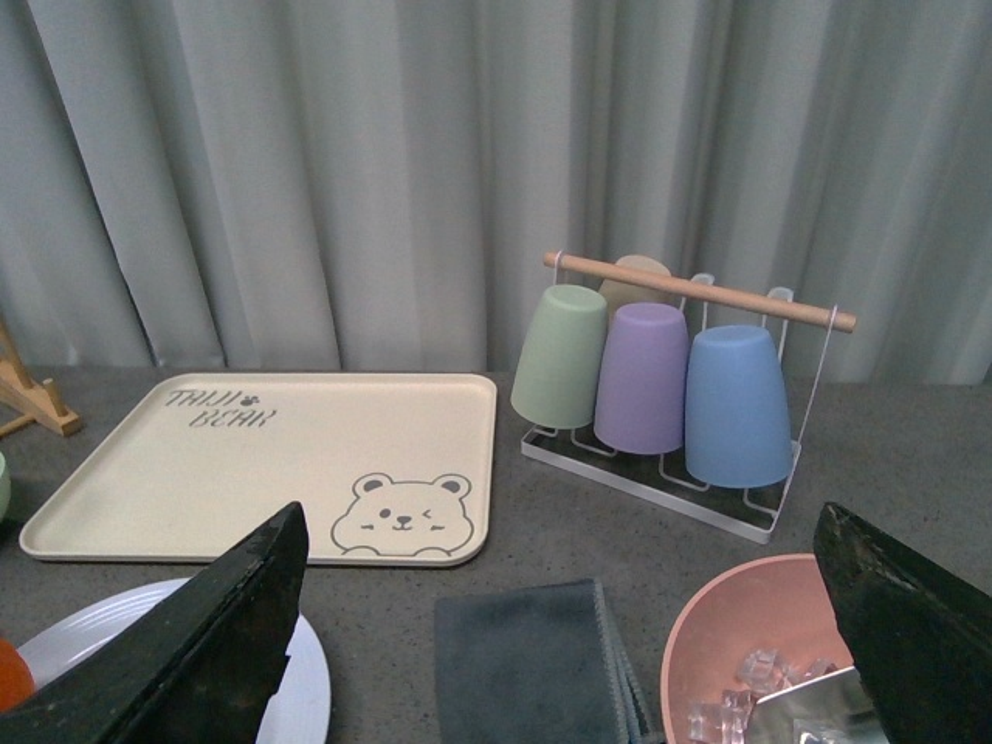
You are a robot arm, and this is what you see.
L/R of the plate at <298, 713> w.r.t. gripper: left
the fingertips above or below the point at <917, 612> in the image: above
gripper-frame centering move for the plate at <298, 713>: 12.2 cm left; 27.0 cm down
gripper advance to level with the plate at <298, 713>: 13.0 cm
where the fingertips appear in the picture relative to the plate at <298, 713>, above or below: above
